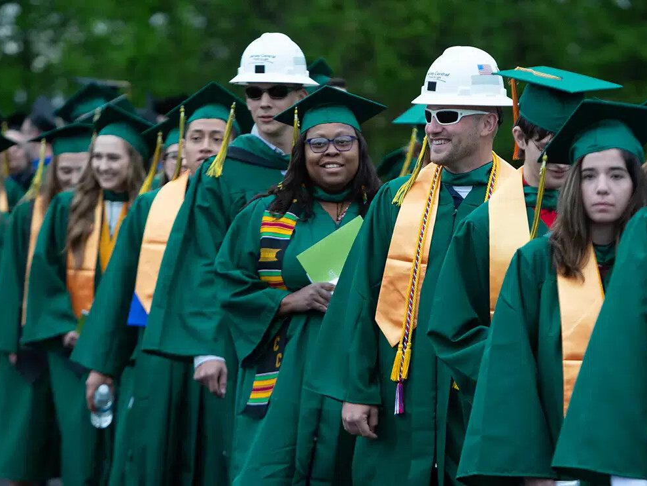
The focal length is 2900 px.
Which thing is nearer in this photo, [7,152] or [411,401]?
[411,401]

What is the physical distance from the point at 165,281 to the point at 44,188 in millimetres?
4815

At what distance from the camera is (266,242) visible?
13.4 metres

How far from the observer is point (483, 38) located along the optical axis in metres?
26.0

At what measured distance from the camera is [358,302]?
38.0ft

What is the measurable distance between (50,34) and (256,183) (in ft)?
76.1

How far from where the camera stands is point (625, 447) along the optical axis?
8.17 m

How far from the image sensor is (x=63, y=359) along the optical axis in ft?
60.5

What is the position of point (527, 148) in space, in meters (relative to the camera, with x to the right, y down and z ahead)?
(0.75, -0.35, 10.66)

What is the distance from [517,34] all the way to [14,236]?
7.68 m

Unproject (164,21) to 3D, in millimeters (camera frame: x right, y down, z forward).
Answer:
(-1847, -2566, 33656)

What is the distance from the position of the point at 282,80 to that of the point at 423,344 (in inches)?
158

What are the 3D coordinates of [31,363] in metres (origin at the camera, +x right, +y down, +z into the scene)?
(-1.95, 0.81, 19.34)

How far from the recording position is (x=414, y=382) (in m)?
11.3

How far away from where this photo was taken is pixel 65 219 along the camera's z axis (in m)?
18.4

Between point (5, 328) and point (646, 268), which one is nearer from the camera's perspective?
point (646, 268)

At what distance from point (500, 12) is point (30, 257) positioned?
26.0 feet

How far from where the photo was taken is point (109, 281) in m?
16.5

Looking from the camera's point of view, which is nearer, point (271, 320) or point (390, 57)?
point (271, 320)

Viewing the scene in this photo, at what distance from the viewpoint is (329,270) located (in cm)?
1291

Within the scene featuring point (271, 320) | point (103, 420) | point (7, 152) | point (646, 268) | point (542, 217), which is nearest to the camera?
point (646, 268)

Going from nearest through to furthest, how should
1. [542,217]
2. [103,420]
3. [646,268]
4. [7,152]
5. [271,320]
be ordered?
[646,268] < [542,217] < [271,320] < [103,420] < [7,152]

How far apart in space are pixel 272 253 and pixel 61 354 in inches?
209
